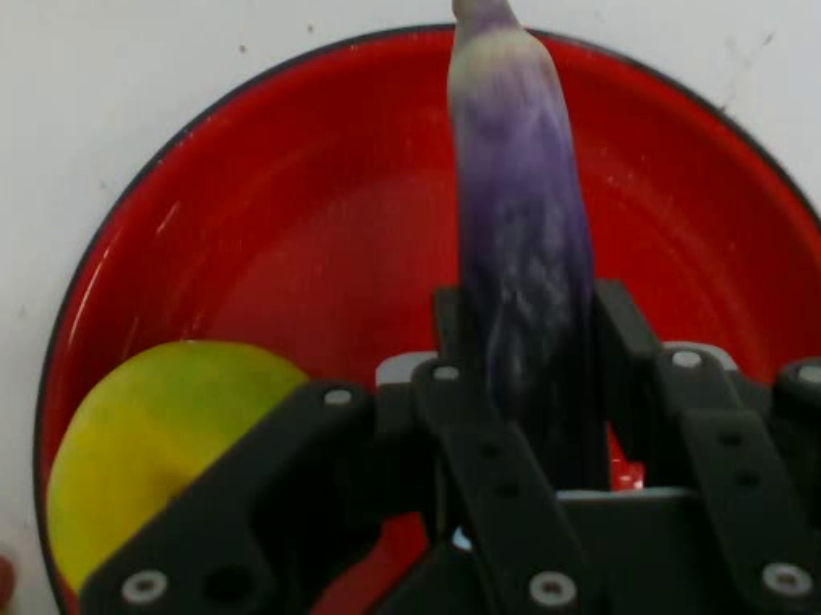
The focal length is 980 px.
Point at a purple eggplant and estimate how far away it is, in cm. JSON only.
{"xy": [518, 229], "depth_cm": 18.6}
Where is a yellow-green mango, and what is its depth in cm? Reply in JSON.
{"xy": [156, 445], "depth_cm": 25.0}
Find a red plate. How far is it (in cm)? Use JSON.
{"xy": [295, 211], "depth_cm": 32.5}
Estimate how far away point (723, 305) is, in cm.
30.2
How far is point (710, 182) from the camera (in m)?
0.293
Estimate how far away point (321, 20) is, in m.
0.350
